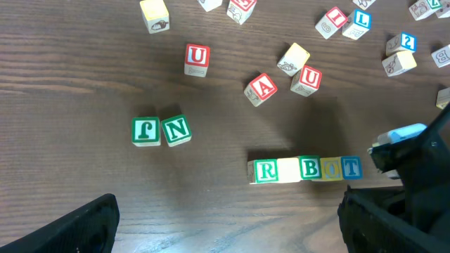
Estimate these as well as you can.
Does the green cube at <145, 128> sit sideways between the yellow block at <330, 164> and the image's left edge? Yes.
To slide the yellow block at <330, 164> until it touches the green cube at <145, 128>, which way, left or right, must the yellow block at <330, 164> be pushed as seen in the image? Left.
